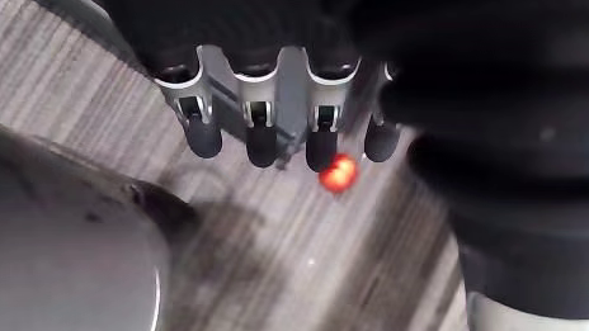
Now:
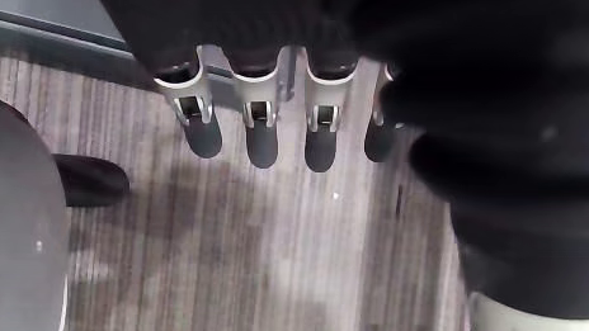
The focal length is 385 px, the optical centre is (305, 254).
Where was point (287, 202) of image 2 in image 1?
[261, 249]
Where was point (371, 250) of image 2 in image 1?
[325, 330]
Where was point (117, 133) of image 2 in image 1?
[125, 119]
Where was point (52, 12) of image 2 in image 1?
out of view
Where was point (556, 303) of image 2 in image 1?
on the gripper
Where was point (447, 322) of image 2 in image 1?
out of view
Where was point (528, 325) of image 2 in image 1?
on the gripper
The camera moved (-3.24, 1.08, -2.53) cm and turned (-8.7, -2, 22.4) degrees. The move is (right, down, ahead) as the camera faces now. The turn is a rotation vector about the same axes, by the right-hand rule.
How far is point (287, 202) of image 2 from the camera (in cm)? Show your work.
Same point in image 1: (261, 249)
Lens distortion: small
Without the rotation = (261, 249) rotated by (8.7, 2, -22.4) degrees = (264, 206)
Parallax in x = 264 - 287 = -23 px
Pixels from centre = 264 - 305 = -41 px
Depth = (focal length · move right - pixels from centre · move ahead) / parallax = (385 · (-3.24) - (-41) · (-2.53)) / (-23) = (-1247.4 - 103.73) / (-23) = -1351.13 / (-23) = 58.7 cm
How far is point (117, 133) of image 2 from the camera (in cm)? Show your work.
Same point in image 1: (125, 119)
Lens distortion: small
Without the rotation = (125, 119) rotated by (8.7, 2, -22.4) degrees = (82, 135)
Parallax in x = 82 - 117 = -35 px
Pixels from centre = 82 - 305 = -223 px
Depth = (focal length · move right - pixels from centre · move ahead) / parallax = (385 · (-3.24) - (-223) · (-2.53)) / (-35) = (-1247.4 - 564.19) / (-35) = -1811.59 / (-35) = 51.8 cm
